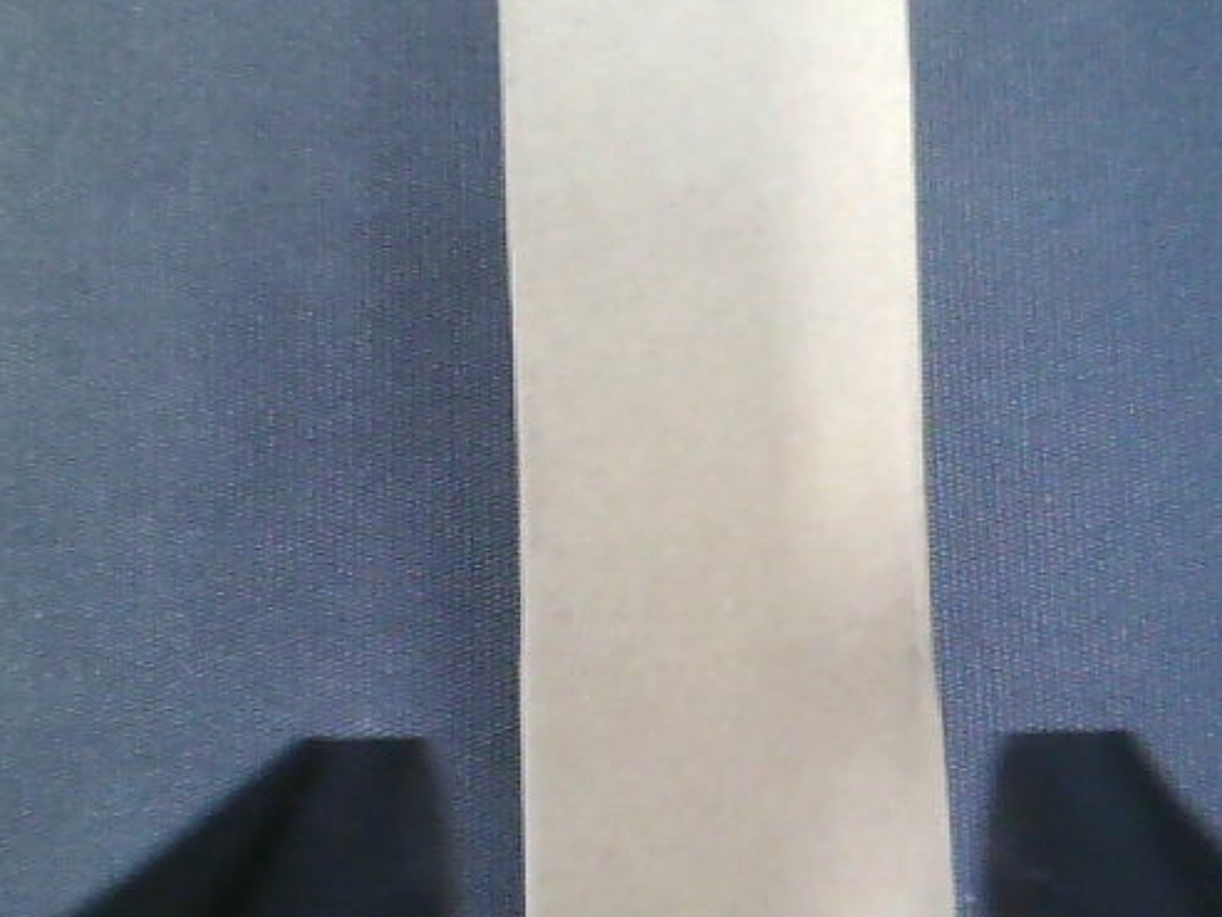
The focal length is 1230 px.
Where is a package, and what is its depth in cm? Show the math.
Pixel: (725, 494)
Opposite edges: (518, 503), (924, 491)
Apparent size = sqrt((924 - 518)^2 + (503 - 491)^2) = 406 px
True size ≈ 4.2 cm
Distance = focal length * true size / apparent size = 1230 * 4.2 / 406 = 12.7 cm
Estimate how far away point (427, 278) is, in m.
0.305
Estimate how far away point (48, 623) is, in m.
0.300
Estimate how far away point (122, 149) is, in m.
0.308
